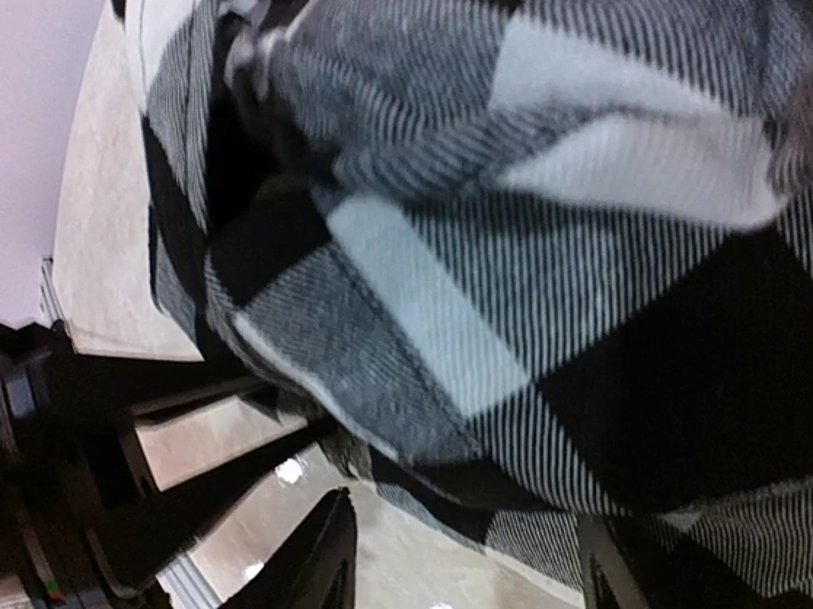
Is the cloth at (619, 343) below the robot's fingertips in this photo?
no
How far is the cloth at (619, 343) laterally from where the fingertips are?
0.8 inches to the right
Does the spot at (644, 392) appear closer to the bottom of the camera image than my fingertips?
no
